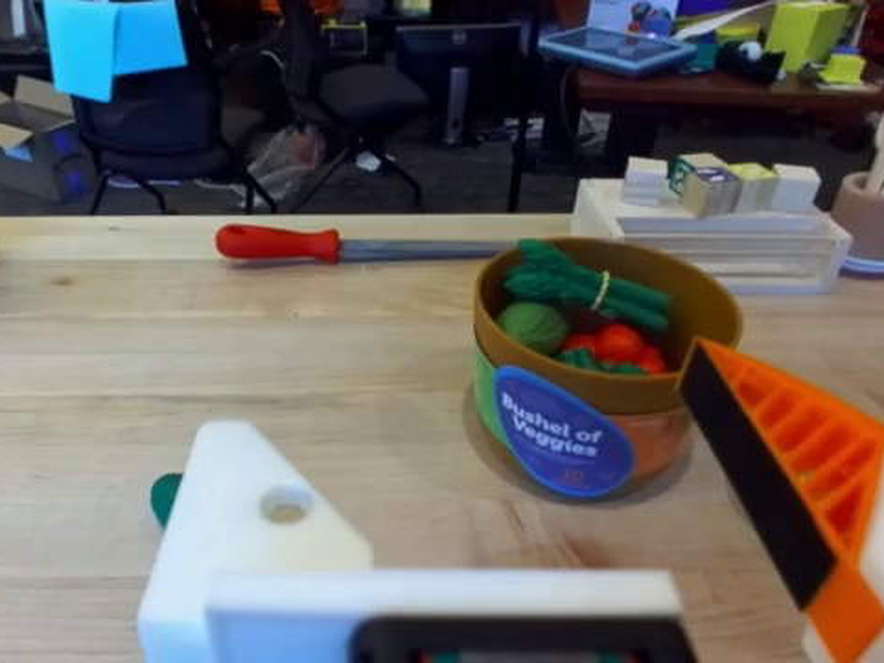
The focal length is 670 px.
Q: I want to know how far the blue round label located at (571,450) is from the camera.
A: About 34.2 centimeters.
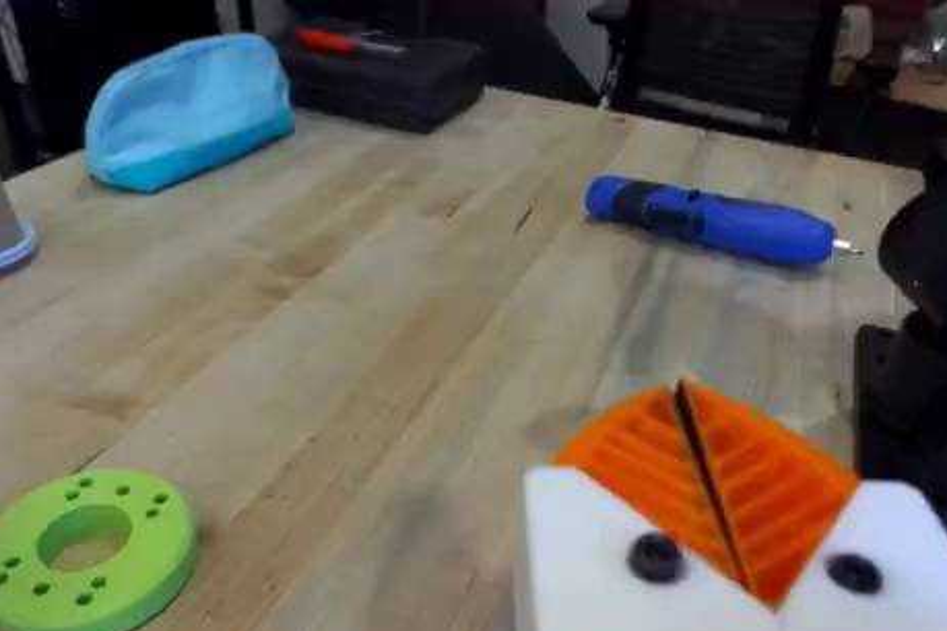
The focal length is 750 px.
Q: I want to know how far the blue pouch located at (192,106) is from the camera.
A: About 66.8 centimeters.
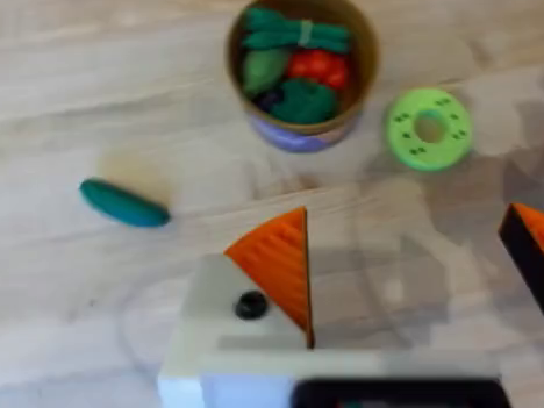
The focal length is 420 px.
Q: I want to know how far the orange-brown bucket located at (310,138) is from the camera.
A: About 39.9 centimeters.
